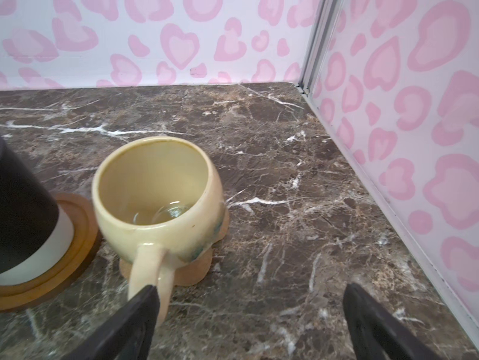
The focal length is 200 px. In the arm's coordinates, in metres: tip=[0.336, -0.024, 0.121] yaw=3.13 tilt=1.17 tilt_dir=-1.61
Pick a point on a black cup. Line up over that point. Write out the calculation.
Black cup: at (11, 209)
Spot straight below the gripper: (238, 328)
Offset right in the picture ≈ -0.170 m
Offset up in the picture ≈ 0.058 m
Picture right, in the arm's axes = (cos(yaw), sin(yaw)) = (cos(3.13), sin(3.13)) = (-1.000, 0.012)
Picture up, in the arm's axes = (-sin(yaw), cos(yaw)) = (-0.012, -1.000)
Move = offset right · picture right + offset up · picture up = -0.170 · (-1.000, 0.012) + 0.058 · (-0.012, -1.000) = (0.169, -0.060) m
New position = tip + move = (0.336, -0.024) + (0.169, -0.060) = (0.505, -0.084) m
Length of the move = √(0.169² + (-0.060)²) = 0.179 m
Lined up before moving (within 0.02 m)? 0.179 ≥ 0.02, so no
